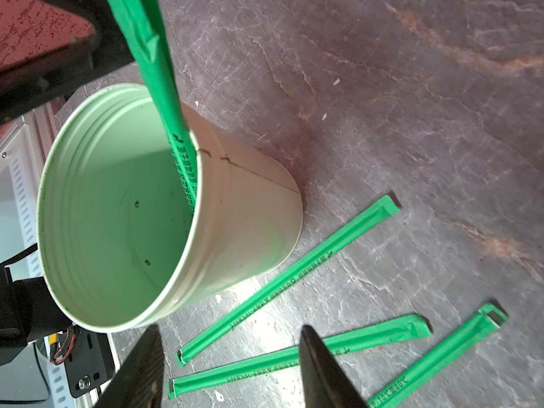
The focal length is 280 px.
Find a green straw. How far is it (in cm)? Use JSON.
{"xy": [383, 209], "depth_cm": 20.8}
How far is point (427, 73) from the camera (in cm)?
20.9
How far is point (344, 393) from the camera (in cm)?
6.8
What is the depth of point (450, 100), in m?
0.200
